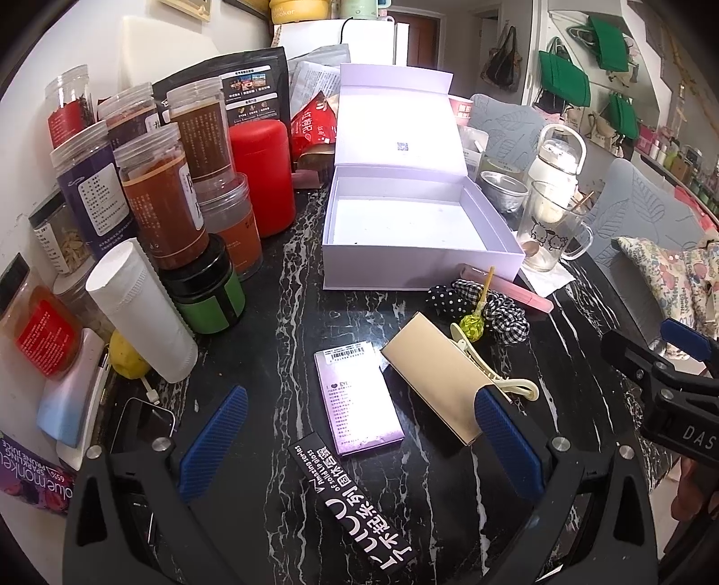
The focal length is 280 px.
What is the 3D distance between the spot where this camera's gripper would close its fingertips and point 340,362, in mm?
90

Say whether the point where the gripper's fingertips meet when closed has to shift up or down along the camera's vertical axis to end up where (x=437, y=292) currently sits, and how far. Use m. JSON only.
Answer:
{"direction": "up", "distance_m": 0.046}

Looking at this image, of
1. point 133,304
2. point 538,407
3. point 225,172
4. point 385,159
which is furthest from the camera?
point 385,159

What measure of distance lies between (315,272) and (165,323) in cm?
17.5

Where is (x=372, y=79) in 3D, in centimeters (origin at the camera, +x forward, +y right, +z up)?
(40.6, 2.9, 43.8)

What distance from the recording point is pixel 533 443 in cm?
6.2

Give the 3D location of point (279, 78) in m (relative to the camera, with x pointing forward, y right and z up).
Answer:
(0.309, -0.123, 0.353)

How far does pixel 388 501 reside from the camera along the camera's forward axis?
0.522 ft

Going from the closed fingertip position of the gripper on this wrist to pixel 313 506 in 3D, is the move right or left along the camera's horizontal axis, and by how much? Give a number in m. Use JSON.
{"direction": "left", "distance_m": 0.031}

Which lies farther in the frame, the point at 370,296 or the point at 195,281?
the point at 370,296

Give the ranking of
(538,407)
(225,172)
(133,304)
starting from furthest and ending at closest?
(225,172)
(538,407)
(133,304)

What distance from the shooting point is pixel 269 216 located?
0.33 m

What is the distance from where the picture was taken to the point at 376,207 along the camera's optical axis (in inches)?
16.04

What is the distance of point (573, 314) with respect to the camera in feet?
0.90

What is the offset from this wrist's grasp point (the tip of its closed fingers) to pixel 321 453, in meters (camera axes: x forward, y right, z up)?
(0.036, -0.024, -0.066)

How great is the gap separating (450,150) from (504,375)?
0.37 m

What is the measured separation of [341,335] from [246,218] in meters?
0.16

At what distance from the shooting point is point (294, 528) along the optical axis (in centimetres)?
14.2

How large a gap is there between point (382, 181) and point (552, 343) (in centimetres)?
34.0

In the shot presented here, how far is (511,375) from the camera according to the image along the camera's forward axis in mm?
226

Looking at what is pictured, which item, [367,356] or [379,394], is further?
[367,356]

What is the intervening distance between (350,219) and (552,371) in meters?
0.32

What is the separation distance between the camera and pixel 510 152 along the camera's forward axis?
24.51 inches

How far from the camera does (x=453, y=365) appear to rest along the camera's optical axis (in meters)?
0.18

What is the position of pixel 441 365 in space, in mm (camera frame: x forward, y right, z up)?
(186, 59, -43)

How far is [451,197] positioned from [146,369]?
19.34 inches

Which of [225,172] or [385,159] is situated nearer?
[225,172]
